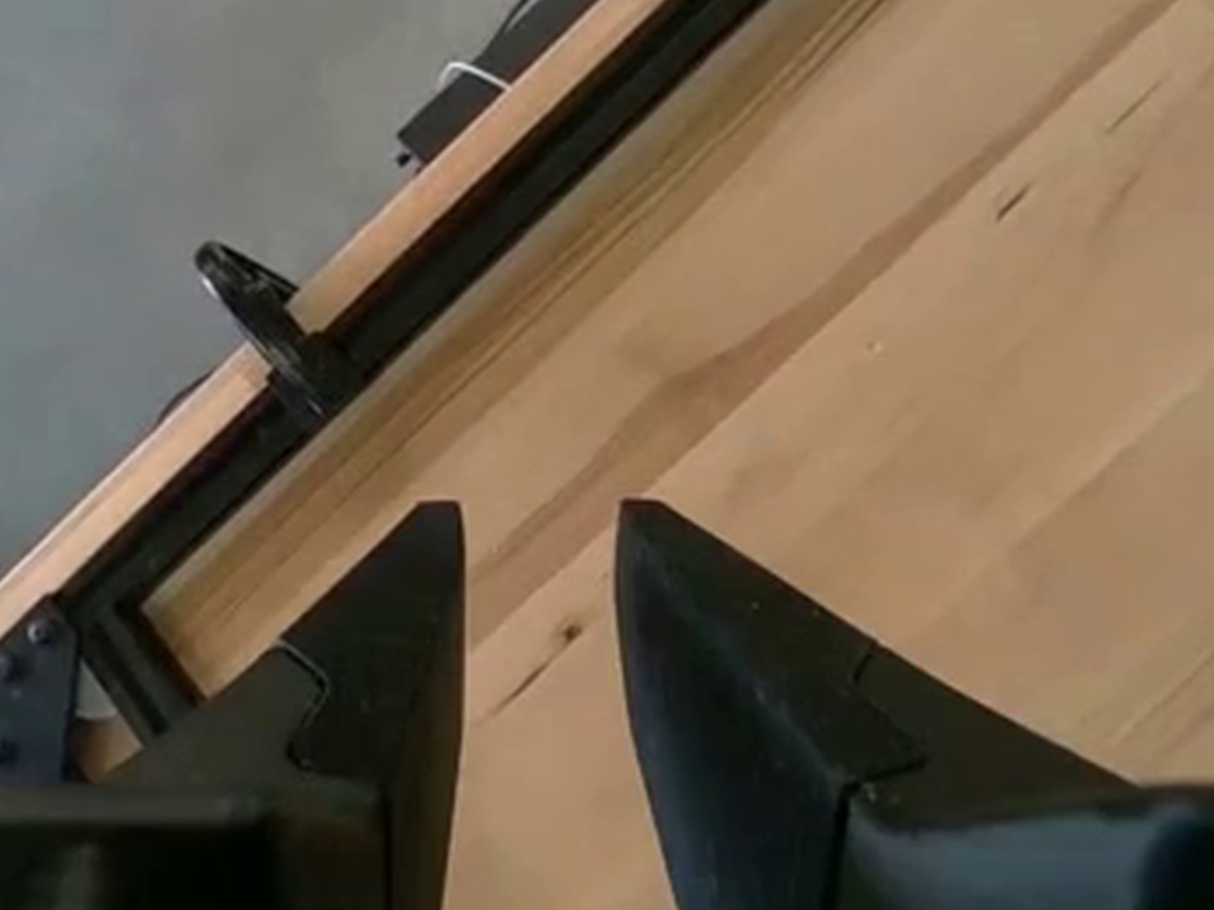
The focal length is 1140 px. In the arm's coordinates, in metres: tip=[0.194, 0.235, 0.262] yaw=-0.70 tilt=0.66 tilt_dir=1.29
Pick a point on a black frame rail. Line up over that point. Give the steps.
Black frame rail: pixel (8, 701)
Going straight down, the gripper lands at: (740, 619)
Error right in the image ≈ -0.256 m
Error up in the image ≈ -0.028 m
Image right, in the arm's axes = (cos(yaw), sin(yaw)) = (cos(-0.70), sin(-0.70)) = (0.765, -0.644)
Image up, in the arm's axes = (-sin(yaw), cos(yaw)) = (0.644, 0.765)
Move = error right × image right + error up × image up = -0.256 × (0.765, -0.644) + (-0.028) × (0.644, 0.765) = (-0.214, 0.143) m
Goal = tip + move = (0.194, 0.235) + (-0.214, 0.143) = (-0.020, 0.378) m
Length of the move = √((-0.214)² + 0.143²) = 0.257 m
Lined up before the move (within 0.02 m)? 0.257 ≥ 0.02, so no
